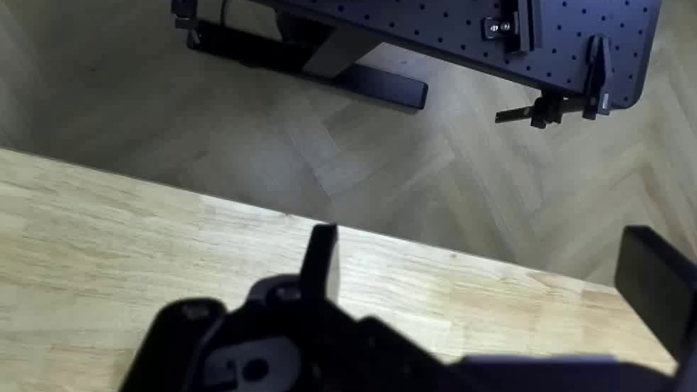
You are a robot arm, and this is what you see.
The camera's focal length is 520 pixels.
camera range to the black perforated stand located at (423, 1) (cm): 65.6
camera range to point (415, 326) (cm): 69.5
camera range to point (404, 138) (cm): 142.9
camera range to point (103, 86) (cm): 126.1
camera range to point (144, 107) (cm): 128.4
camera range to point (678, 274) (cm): 12.3
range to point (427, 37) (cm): 66.1
